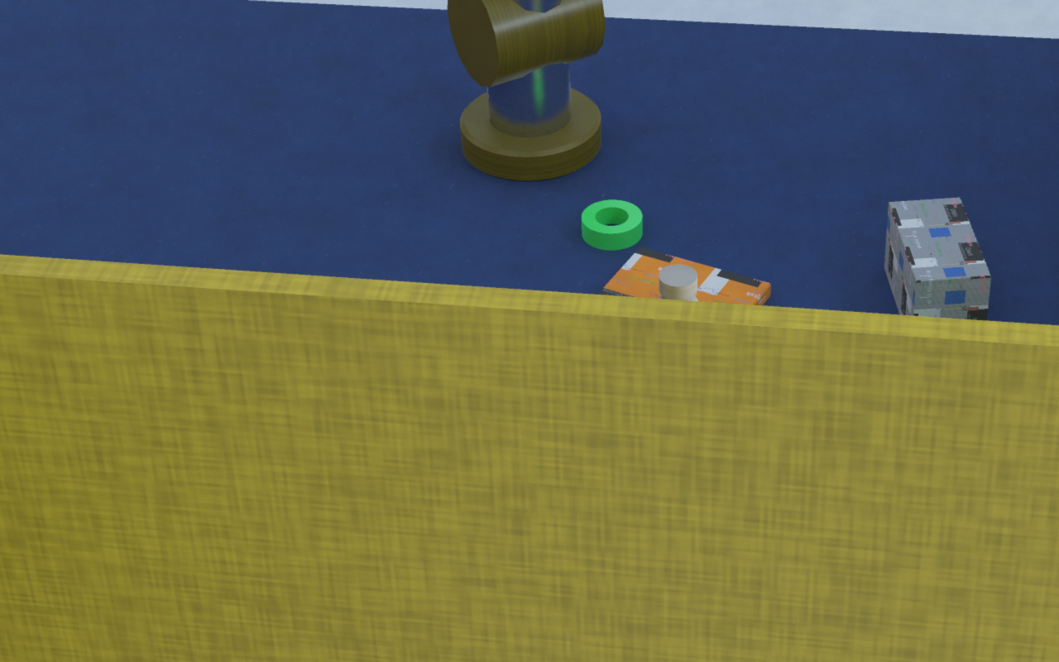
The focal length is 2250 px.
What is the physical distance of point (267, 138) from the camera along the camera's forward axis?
230.5 cm

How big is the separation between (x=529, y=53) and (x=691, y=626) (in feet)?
2.80

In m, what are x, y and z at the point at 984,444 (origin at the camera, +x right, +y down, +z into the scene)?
(0.263, 0.066, 1.302)

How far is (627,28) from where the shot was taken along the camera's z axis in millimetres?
2462

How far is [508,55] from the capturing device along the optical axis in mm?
2132

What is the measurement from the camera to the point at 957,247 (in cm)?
197.1

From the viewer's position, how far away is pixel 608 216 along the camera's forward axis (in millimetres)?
2149

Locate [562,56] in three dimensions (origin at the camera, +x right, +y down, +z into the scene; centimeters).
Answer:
(3.2, -26.5, 217.1)

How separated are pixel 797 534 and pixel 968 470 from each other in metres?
0.12

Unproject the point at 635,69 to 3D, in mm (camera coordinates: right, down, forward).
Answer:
(113, -278, 2390)

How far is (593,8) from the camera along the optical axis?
2.16 metres

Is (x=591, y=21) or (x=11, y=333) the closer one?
(x=11, y=333)

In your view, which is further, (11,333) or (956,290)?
(956,290)

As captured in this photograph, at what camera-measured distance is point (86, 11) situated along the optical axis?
254.1 centimetres

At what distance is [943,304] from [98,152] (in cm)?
88.5

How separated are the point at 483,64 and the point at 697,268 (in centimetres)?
29.9

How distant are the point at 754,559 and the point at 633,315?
0.634 ft

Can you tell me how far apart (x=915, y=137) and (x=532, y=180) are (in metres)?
0.39

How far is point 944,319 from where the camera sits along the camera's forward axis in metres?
1.28

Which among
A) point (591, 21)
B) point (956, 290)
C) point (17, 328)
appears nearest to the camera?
point (17, 328)

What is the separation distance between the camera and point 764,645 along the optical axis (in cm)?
142.6

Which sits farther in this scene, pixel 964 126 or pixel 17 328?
pixel 964 126

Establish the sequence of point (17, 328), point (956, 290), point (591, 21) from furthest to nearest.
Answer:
point (591, 21) > point (956, 290) > point (17, 328)
